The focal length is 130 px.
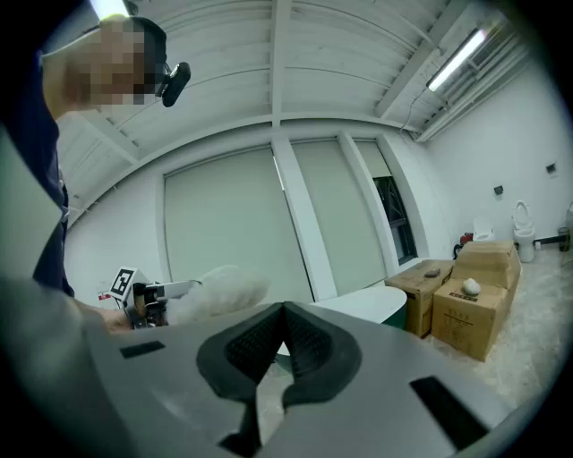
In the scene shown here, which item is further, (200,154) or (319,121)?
(319,121)

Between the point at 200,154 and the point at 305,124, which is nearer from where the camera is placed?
the point at 200,154

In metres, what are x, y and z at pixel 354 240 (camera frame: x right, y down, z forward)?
(0.792, 0.117, 1.528)

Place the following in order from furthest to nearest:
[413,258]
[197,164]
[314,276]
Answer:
1. [413,258]
2. [197,164]
3. [314,276]

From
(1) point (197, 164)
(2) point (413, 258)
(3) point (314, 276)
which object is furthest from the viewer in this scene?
(2) point (413, 258)

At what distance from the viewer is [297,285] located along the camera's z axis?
1.399 meters

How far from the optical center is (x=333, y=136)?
5.538 feet

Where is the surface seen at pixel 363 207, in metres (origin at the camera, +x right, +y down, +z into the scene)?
(0.971, -0.294, 1.611)

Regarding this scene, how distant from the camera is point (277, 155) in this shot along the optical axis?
4.687 ft

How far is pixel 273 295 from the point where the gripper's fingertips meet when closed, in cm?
140.8

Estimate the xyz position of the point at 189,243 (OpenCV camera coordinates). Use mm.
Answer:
(-1098, 147, 1299)

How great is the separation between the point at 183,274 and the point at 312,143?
2.302 metres

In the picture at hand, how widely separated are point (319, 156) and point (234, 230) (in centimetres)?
141.7

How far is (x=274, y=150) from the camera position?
1.480 metres

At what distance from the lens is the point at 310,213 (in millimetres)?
1369

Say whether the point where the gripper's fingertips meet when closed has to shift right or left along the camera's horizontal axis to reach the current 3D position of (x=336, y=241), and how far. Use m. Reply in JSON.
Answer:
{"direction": "right", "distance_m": 0.557}

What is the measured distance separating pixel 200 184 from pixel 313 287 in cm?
173.0

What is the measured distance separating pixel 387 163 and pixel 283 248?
7.193 feet

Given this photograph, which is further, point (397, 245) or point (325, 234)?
point (397, 245)

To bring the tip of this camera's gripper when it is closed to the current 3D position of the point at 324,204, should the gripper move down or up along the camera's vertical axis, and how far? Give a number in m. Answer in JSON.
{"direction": "up", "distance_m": 0.362}

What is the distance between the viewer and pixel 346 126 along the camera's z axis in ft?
5.193

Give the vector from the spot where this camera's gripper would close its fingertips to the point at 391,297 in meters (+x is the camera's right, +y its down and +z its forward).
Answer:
(0.955, 0.562, 0.878)

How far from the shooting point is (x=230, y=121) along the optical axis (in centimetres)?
119.0

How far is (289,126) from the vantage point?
1457 millimetres

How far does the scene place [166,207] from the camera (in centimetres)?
130.8

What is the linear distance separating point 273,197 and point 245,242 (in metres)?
0.593

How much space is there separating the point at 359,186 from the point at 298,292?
5.057ft
